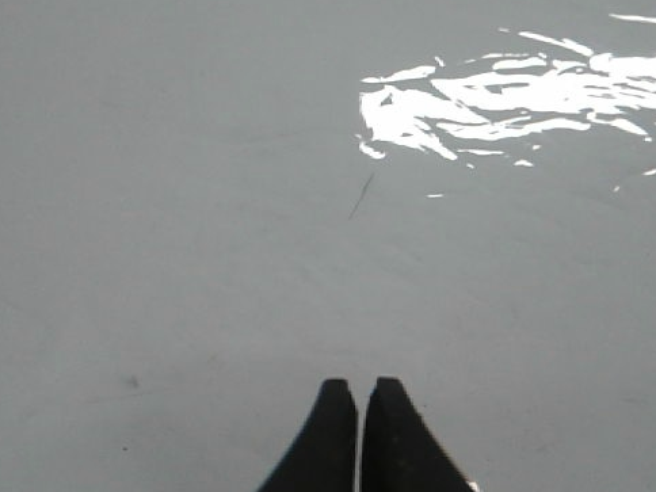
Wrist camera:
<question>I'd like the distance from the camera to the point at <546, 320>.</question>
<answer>About 19.2cm.</answer>
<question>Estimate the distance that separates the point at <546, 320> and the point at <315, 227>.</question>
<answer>About 7.4cm.</answer>
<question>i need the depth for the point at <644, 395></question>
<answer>About 18.4cm.</answer>
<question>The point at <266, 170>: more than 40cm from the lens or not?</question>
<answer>No.</answer>
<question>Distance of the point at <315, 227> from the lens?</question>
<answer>About 20.7cm.</answer>
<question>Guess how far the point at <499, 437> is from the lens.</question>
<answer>About 18.4cm.</answer>
